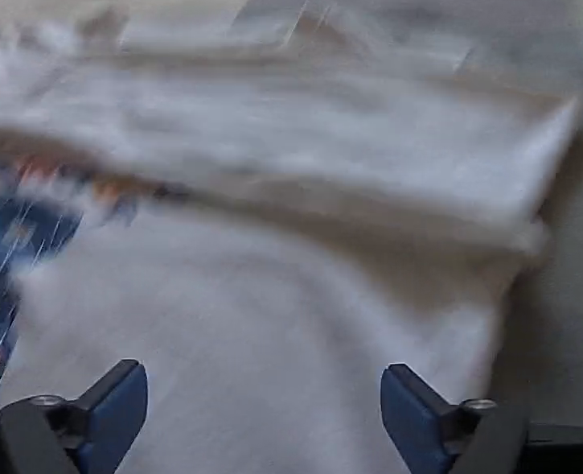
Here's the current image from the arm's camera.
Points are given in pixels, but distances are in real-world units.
> Based on this photo, what's the distance between pixel column 454, row 80 and pixel column 9, row 110?
Around 256 millimetres.
> Does pixel column 112, row 286 appear closer to the camera than pixel column 9, row 110 in this picture?
Yep.
> depth of pixel column 68, row 307
Around 224 millimetres.
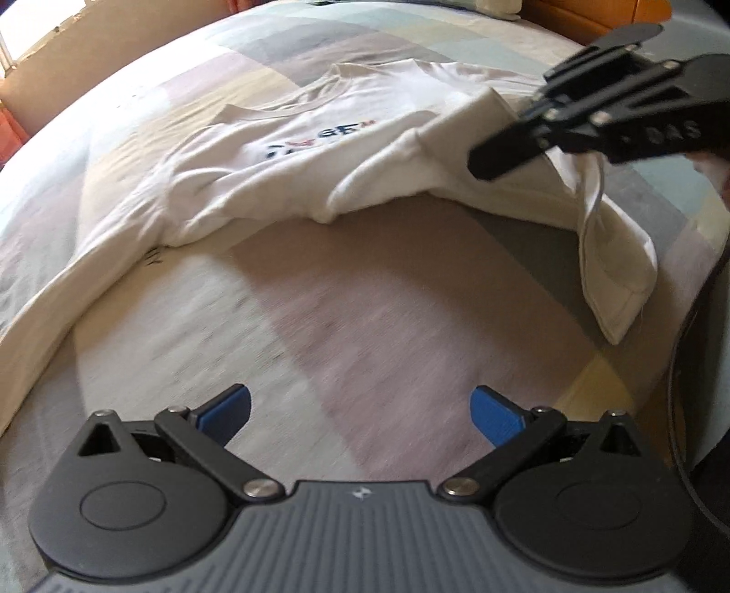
> Based on this photo, what's the distance between pixel column 217, row 167 and pixel column 121, row 367?
Around 209 millimetres.
> Does pixel column 281, row 122 appear closer to the camera than pixel column 541, row 358 in this picture?
Nope.
> depth of pixel column 217, row 167
Around 297 millimetres.
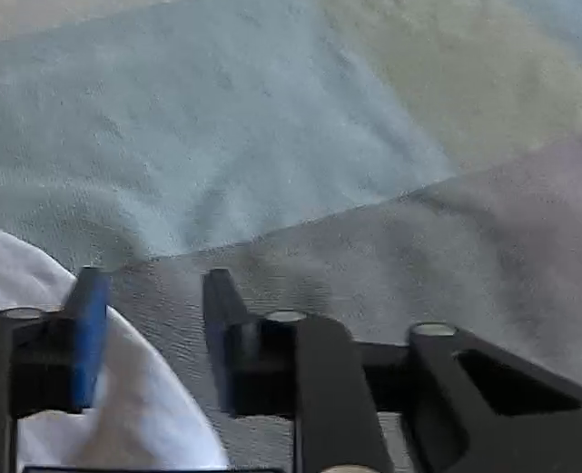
> Based on this photo, what's the distance between pixel column 436, row 260 and pixel column 567, row 156?
Around 95 millimetres.
> Does pixel column 535, row 136 appear closer to the camera than pixel column 430, row 229 in this picture?
Nope.
> depth of pixel column 205, row 392
Around 173 millimetres.
